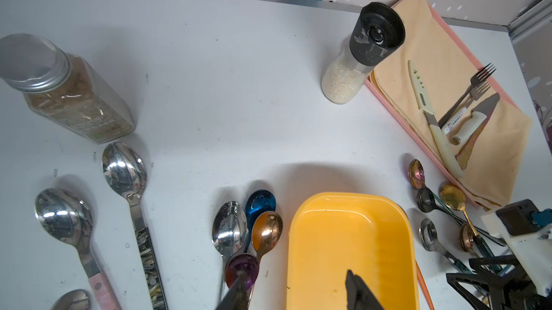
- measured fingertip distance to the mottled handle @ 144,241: 23.1 cm
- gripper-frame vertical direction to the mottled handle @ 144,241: down
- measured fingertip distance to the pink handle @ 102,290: 25.8 cm
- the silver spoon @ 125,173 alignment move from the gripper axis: 19.7 cm left / 2.6 cm down
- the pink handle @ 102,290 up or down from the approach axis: down
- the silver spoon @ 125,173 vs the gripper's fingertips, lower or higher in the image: higher
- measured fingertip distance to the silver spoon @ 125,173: 24.8 cm
